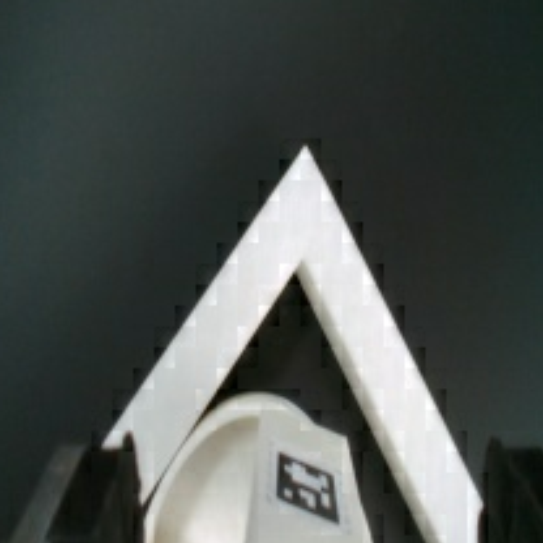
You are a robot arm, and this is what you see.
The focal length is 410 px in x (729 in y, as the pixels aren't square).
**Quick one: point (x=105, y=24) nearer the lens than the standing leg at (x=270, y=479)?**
no

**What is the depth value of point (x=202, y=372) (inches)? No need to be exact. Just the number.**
7

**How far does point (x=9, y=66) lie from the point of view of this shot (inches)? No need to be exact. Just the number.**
8

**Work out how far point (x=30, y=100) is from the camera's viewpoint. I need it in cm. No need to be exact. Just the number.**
20

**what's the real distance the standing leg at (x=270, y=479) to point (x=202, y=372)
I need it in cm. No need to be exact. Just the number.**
5

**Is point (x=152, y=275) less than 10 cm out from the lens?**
no

